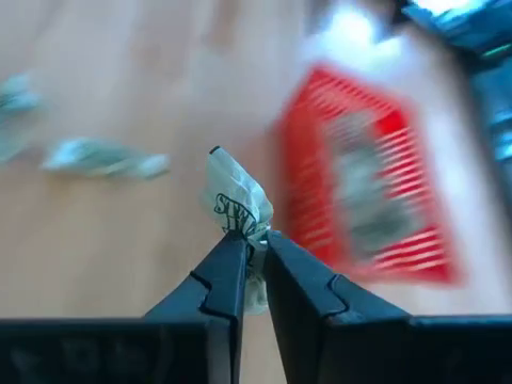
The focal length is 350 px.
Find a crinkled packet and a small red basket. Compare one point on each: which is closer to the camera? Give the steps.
Crinkled packet: pixel (246, 228), depth ≈ 10.9 cm
Small red basket: pixel (365, 182), depth ≈ 23.4 cm
Depths: 10.9 < 23.4
Closer to the camera: crinkled packet
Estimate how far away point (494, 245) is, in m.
0.372
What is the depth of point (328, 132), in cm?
26.4
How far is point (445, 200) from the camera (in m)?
0.357
